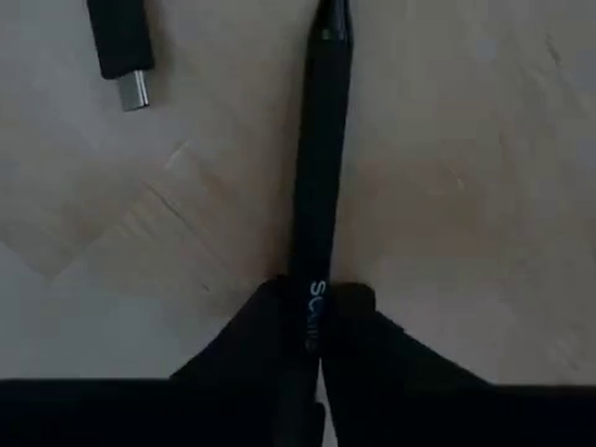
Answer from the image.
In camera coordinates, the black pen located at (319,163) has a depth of 8 centimetres.
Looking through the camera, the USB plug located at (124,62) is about 8 centimetres away.
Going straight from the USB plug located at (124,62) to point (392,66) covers 5 centimetres.
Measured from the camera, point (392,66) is 8 centimetres away.
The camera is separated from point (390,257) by 10 centimetres.
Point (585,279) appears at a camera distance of 10 centimetres.
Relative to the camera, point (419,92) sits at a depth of 9 centimetres.
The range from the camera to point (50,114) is 8 centimetres.
